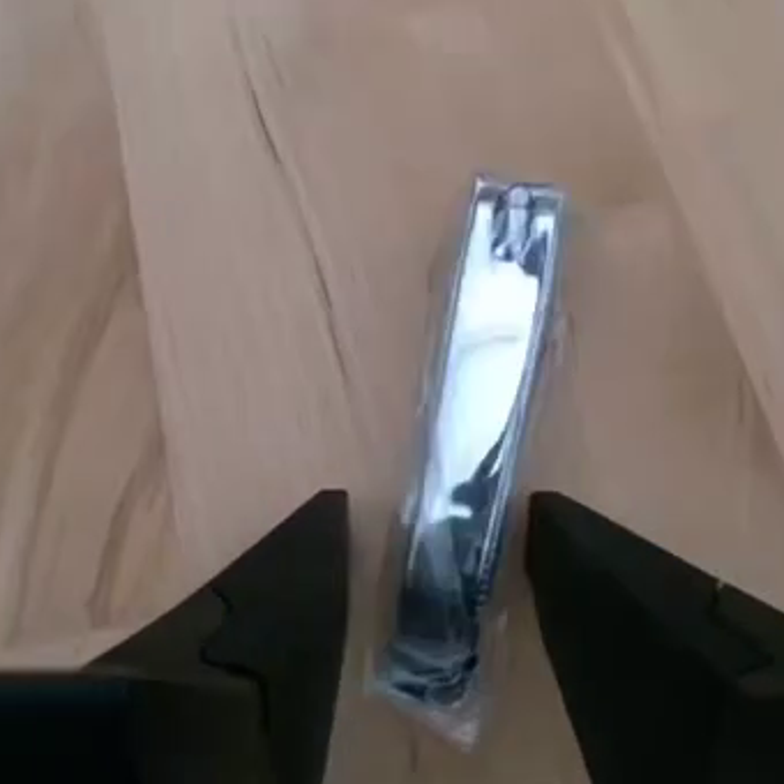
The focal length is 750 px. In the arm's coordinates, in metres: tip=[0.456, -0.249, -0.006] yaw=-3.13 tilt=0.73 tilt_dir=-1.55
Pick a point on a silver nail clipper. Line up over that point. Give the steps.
Silver nail clipper: at (499, 312)
Where the gripper would land: (444, 531)
Error right in the image ≈ 0.006 m
Error up in the image ≈ 0.025 m
Image right, in the arm's axes = (cos(yaw), sin(yaw)) = (cos(-3.13), sin(-3.13)) = (-1.000, -0.012)
Image up, in the arm's axes = (-sin(yaw), cos(yaw)) = (0.012, -1.000)
Move = error right × image right + error up × image up = 0.006 × (-1.000, -0.012) + 0.025 × (0.012, -1.000) = (-0.006, -0.025) m
Target = tip + move = (0.456, -0.249) + (-0.006, -0.025) = (0.450, -0.274) m
Length of the move = √((-0.006)² + (-0.025)²) = 0.026 m
Lined up to begin with (within 0.02 m)? 0.026 ≥ 0.02, so no
